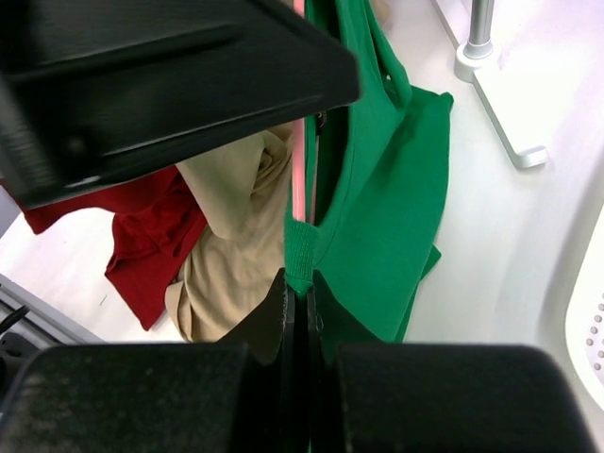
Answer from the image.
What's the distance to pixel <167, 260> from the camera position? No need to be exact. 48 centimetres
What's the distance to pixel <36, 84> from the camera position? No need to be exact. 8 centimetres
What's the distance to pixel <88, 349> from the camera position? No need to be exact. 3 centimetres
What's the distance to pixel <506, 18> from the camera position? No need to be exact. 53 centimetres
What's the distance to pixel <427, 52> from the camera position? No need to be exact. 54 centimetres
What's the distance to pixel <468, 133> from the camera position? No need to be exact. 46 centimetres
